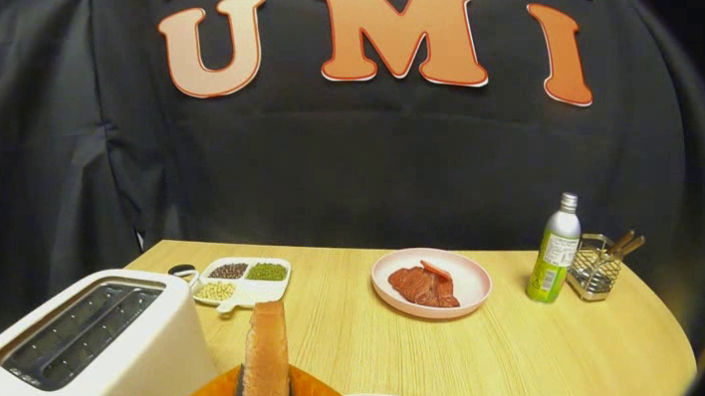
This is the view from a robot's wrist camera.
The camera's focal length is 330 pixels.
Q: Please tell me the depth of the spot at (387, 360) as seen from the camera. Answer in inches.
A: 14.1 in
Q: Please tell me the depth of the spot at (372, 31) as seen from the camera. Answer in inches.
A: 26.0 in
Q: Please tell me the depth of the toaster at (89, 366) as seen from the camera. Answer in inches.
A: 4.4 in
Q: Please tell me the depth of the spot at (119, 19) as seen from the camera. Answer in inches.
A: 27.8 in
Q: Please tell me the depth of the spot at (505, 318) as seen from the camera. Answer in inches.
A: 17.6 in
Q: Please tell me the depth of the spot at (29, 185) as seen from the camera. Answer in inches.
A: 21.3 in
